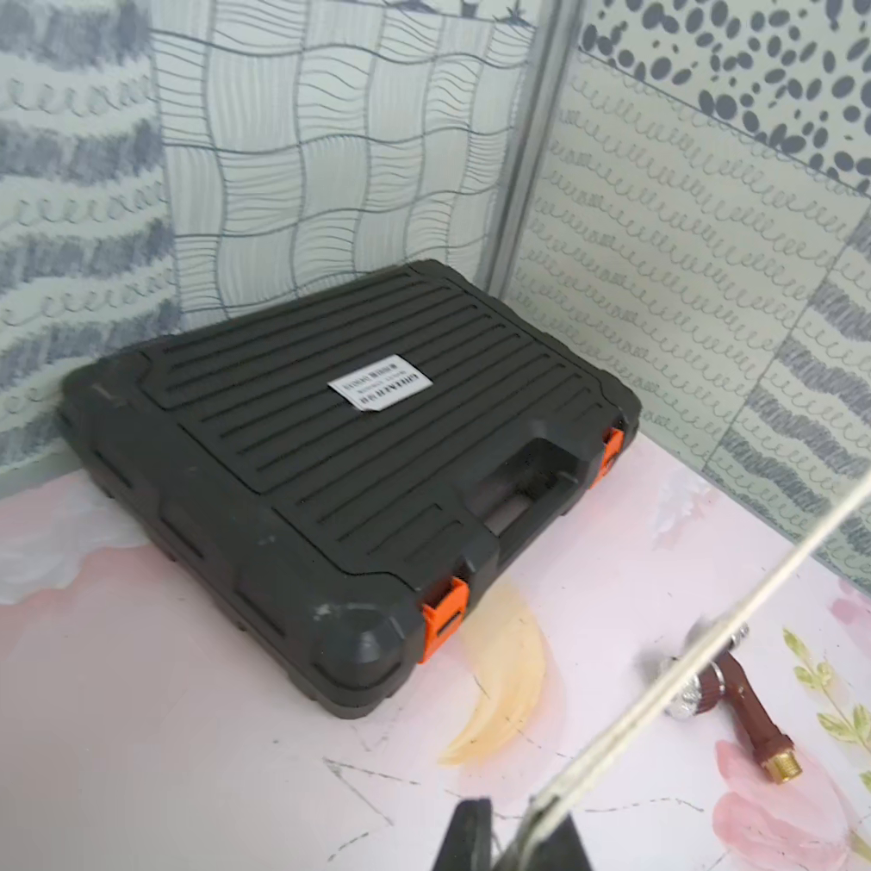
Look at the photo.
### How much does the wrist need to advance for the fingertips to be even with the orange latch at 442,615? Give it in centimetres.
Estimated 21.5 centimetres.

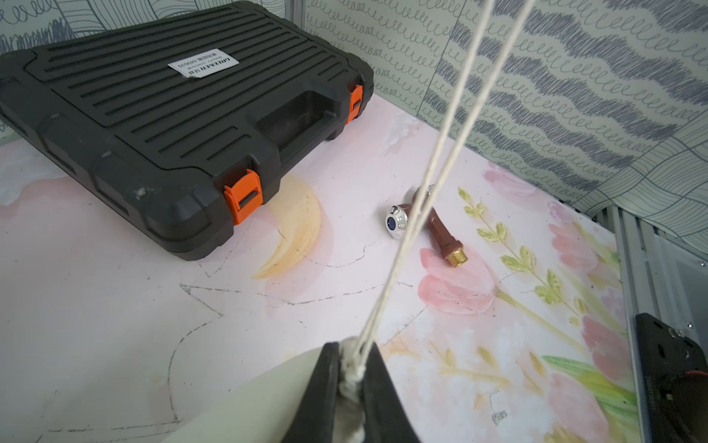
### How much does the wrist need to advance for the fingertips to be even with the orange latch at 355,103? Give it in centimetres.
Estimated 34.2 centimetres.

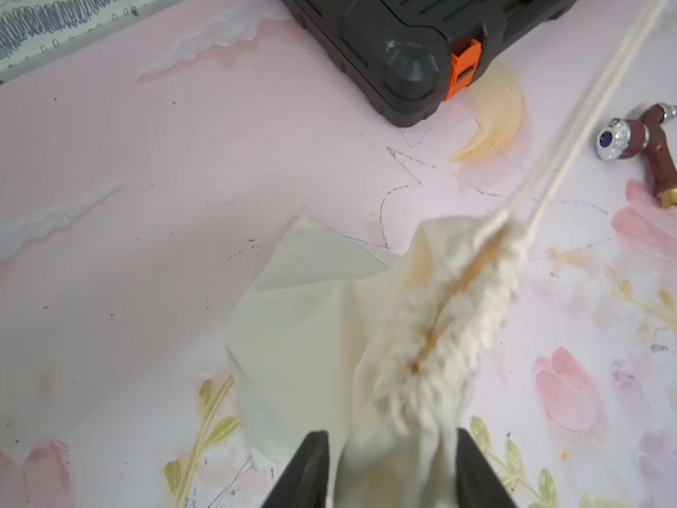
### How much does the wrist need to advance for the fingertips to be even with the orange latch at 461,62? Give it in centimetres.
Estimated 28.8 centimetres.

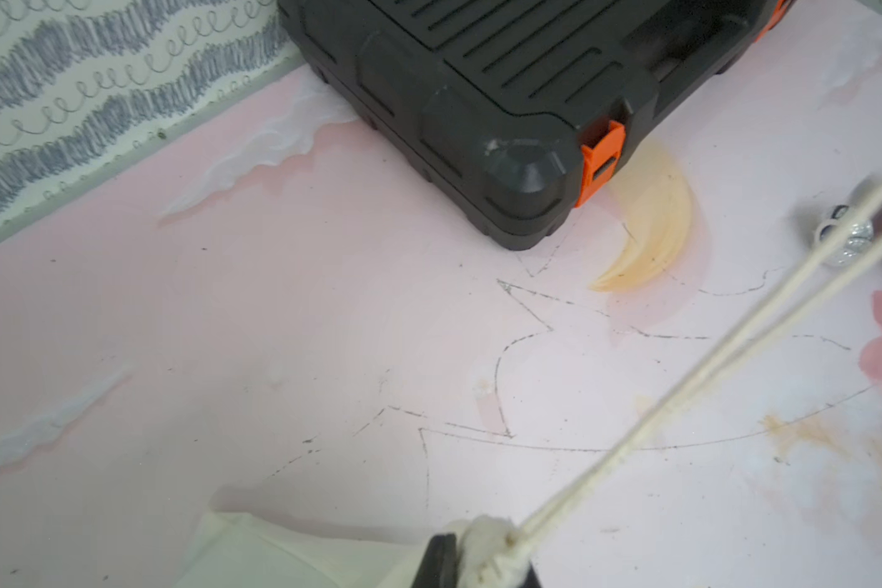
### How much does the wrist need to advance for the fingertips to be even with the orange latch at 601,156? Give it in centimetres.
Estimated 21.7 centimetres.

